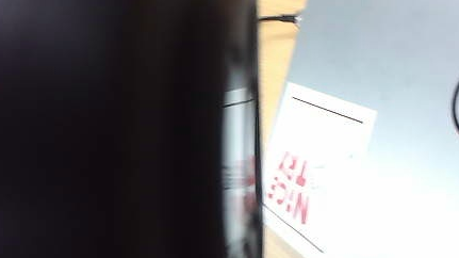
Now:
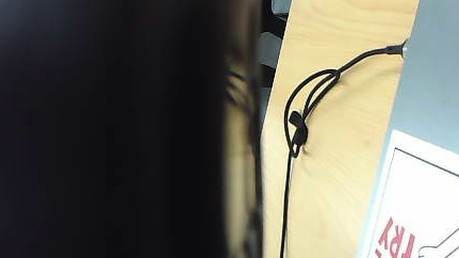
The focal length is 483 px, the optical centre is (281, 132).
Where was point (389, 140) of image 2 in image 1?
[284, 92]
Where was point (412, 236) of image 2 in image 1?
[305, 161]
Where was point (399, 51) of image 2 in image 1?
[293, 20]
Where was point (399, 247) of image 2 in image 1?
[294, 171]
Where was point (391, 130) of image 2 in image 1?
[287, 84]
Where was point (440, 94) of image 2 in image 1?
[328, 55]
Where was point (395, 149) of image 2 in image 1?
[292, 98]
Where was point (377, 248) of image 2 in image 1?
[276, 176]
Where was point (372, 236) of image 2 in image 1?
[271, 167]
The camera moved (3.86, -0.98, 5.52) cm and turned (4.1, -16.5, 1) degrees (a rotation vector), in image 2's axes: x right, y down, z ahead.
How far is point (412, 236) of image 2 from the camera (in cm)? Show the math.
Same point in image 1: (305, 161)
Lens distortion: small
With the camera's turn undone = (305, 161) rotated by (-4.1, 16.5, -1) degrees = (452, 197)
Disparity in x = 452 - 412 = 40 px
Pixels from centre = 452 - 281 = 171 px
Depth = (focal length * move right - pixels from centre * move ahead) / disparity = (483 * 3.86 - 171 * 5.52) / 40 = (1864.38 - 943.92) / 40 = 920.46 / 40 = 23.0 cm
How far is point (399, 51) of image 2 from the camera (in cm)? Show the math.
Same point in image 1: (293, 20)
Lens distortion: small
With the camera's turn undone = (293, 20) rotated by (-4.1, 16.5, -1) degrees = (434, 50)
Disparity in x = 434 - 399 = 35 px
Pixels from centre = 434 - 281 = 153 px
Depth = (focal length * move right - pixels from centre * move ahead) / disparity = (483 * 3.86 - 153 * 5.52) / 35 = (1864.38 - 844.56) / 35 = 1019.82 / 35 = 29.1 cm
